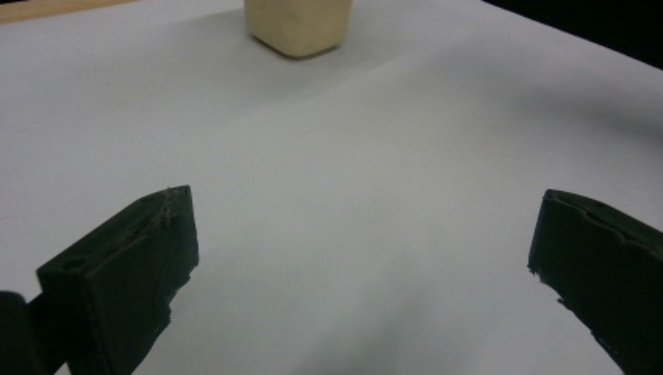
Question: Let me know the depth of the cream cup at x=297, y=27. Answer in a sentence.
Answer: Measured from the camera, the cream cup at x=297, y=27 is 29.1 cm away.

Question: Let me know the depth of the surface at x=637, y=235. Answer in a sentence.
Answer: Measured from the camera, the surface at x=637, y=235 is 6.4 cm away.

Question: Let me know the depth of the surface at x=19, y=260. Answer in a sentence.
Answer: Measured from the camera, the surface at x=19, y=260 is 15.6 cm away.

Question: Let me know the depth of the surface at x=74, y=169. Answer in a sentence.
Answer: Measured from the camera, the surface at x=74, y=169 is 19.6 cm away.

Question: Let me know the depth of the surface at x=387, y=253. Answer in a sentence.
Answer: Measured from the camera, the surface at x=387, y=253 is 18.8 cm away.

